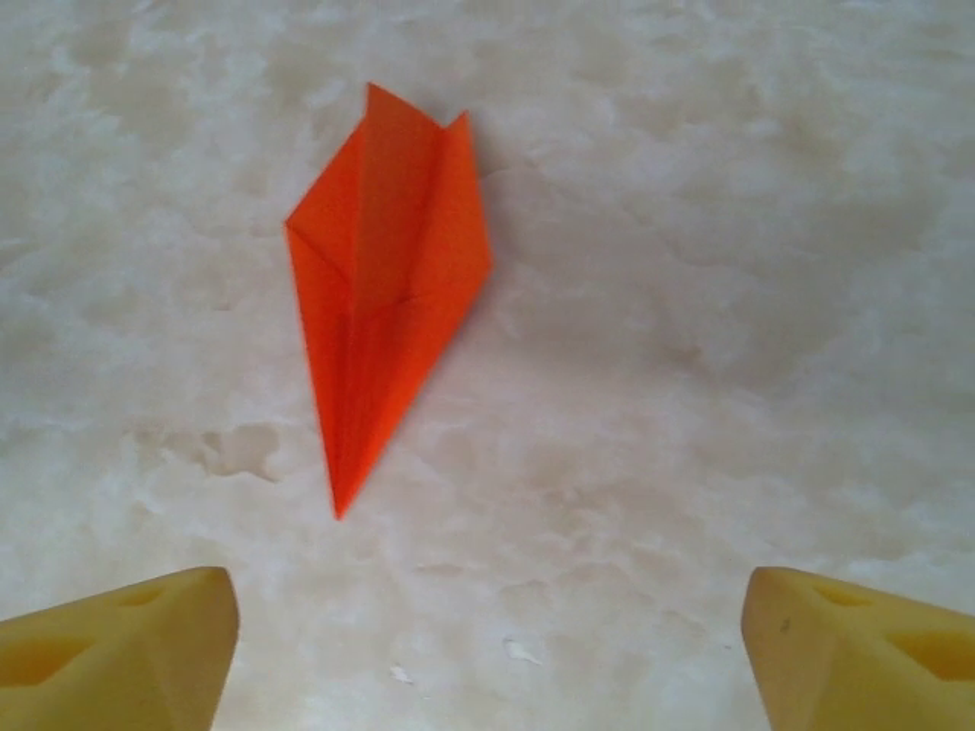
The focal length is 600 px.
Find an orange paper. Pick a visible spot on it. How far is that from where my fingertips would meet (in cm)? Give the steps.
Where the fingertips would meet: at (491, 598), depth ≈ 9.3 cm
Orange paper: at (387, 236), depth ≈ 28.3 cm
Forward = object depth - fingertip depth = 28.3 - 9.3 = 19.0 cm
Right of the fingertips ≈ -4.8 cm
Down from the fingertips ≈ -9.9 cm
Straight-line distance = √(forward² + right² + down²) = √(19.0² + (-4.8)² + (-9.9)²) = 22.0 cm
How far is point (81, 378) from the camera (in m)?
0.310
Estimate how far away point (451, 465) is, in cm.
28.1
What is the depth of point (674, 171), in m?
0.307
